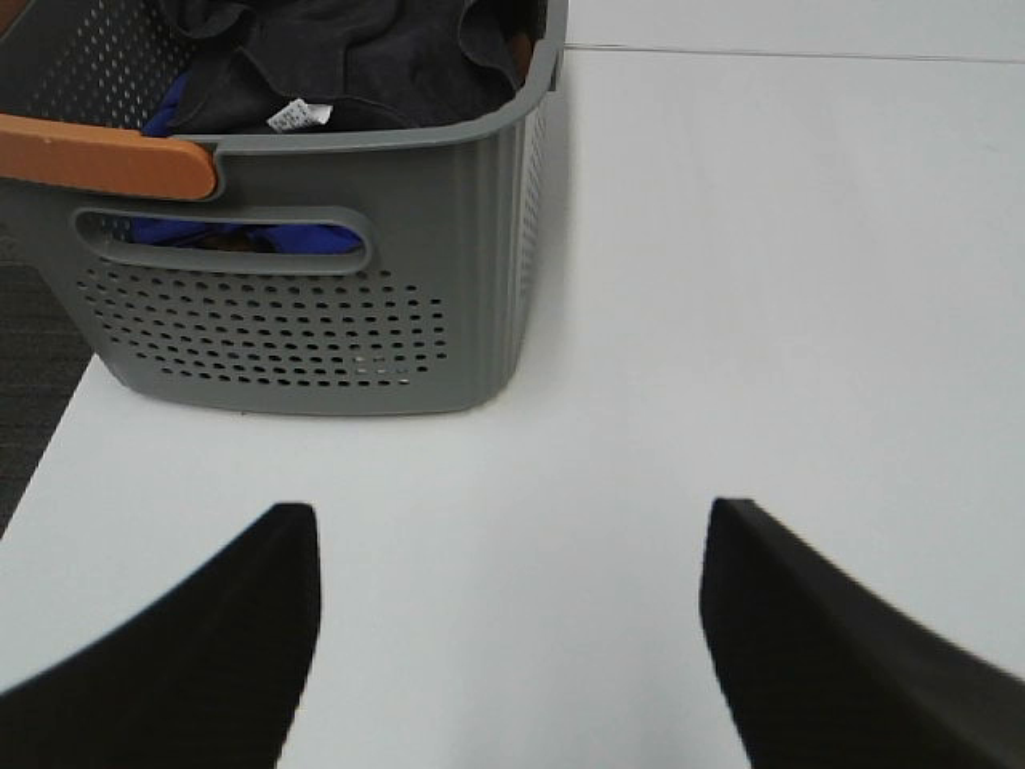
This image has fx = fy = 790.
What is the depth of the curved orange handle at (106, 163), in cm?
30.9
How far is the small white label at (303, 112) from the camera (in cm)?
45.5
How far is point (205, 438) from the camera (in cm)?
42.5
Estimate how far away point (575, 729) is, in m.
0.332
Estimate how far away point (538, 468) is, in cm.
41.3
